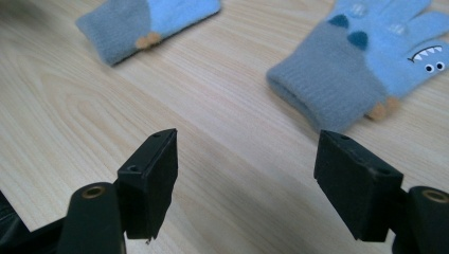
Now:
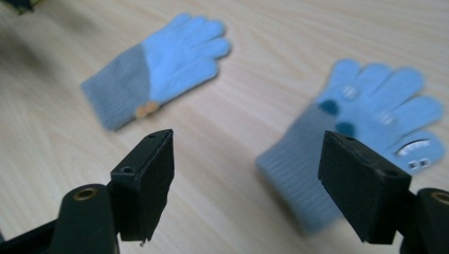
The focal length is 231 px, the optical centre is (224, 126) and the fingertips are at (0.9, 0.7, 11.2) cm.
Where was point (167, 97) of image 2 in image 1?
[170, 30]
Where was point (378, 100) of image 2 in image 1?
[387, 15]
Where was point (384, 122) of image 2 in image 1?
[396, 31]
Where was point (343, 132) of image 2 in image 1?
[355, 44]
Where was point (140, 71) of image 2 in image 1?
[140, 8]
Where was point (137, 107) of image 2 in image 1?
[138, 38]
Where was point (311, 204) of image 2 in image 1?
[330, 102]
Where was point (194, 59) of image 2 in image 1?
out of view
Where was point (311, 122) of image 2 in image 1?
[322, 36]
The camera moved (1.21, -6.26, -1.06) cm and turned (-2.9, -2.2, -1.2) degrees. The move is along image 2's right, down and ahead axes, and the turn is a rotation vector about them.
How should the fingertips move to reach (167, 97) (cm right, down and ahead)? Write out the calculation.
Same point in image 1: (170, 30)
Lens distortion: small
With the camera's turn undone = (170, 30) rotated by (2.9, 2.2, 1.2) degrees = (180, 16)
Shift in y = 16 - 97 = -81 px
Pixels from centre = 16 - 126 = -110 px
Depth = (focal length · move down - pixels from centre · move ahead) / shift = (231 · (-6.26) - (-110) · (-1.06)) / (-81) = (-1446.06 - 116.6) / (-81) = -1562.66 / (-81) = 19.3 cm
Right of the camera = (x - centre x) · depth / focal length = (167 - 224) · 19.3 / 231 = -4.8 cm
Down from the camera = (y - centre y) · depth / focal length = (97 - 126) · 19.3 / 231 = -2.4 cm
From the fingertips = (right, down, depth) - fingertips = (-4.8, -2.4, 19.3) - (0.9, 0.7, 11.2) = (-5.7, -3.1, 8.1) cm
If I closed now, would that point be between the fingertips? no
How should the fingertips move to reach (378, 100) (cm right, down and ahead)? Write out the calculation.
Same point in image 1: (387, 15)
Lens distortion: small
With the camera's turn undone = (387, 15) rotated by (2.9, 2.2, 1.2) degrees = (408, 0)
Shift in y = 0 - 100 = -100 px
Pixels from centre = 0 - 126 = -126 px
Depth = (focal length · move down - pixels from centre · move ahead) / shift = (231 · (-6.26) - (-126) · (-1.06)) / (-100) = (-1446.06 - 133.56) / (-100) = -1579.62 / (-100) = 15.8 cm
Right of the camera ≈ 10.7 cm
Down from the camera ≈ -1.9 cm
From the fingertips = (right, down, depth) - fingertips = (10.7, -1.9, 15.8) - (0.9, 0.7, 11.2) = (9.8, -2.6, 4.6) cm
If I closed now, would that point be between the fingertips? no
